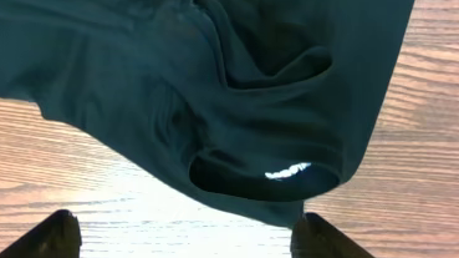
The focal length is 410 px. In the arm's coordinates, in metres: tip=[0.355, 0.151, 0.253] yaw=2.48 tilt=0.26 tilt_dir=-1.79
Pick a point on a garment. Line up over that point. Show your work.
Garment: at (192, 24)
Spot straight below the gripper: (218, 72)
Offset right in the picture: about -0.023 m
Offset up in the picture: about 0.038 m
Picture right, in the arm's axes = (cos(yaw), sin(yaw)) = (cos(2.48), sin(2.48)) = (-0.789, 0.614)
Picture up, in the arm's axes = (-sin(yaw), cos(yaw)) = (-0.614, -0.789)
Move = offset right * picture right + offset up * picture up = -0.023 * (-0.789, 0.614) + 0.038 * (-0.614, -0.789) = (-0.005, -0.044) m
Target = tip + move = (0.355, 0.151) + (-0.005, -0.044) = (0.350, 0.107) m
Distance to move = sqrt((-0.005)^2 + (-0.044)^2) = 0.044 m
Lined up before the move (within 0.02 m)? 0.044 >= 0.02, so no
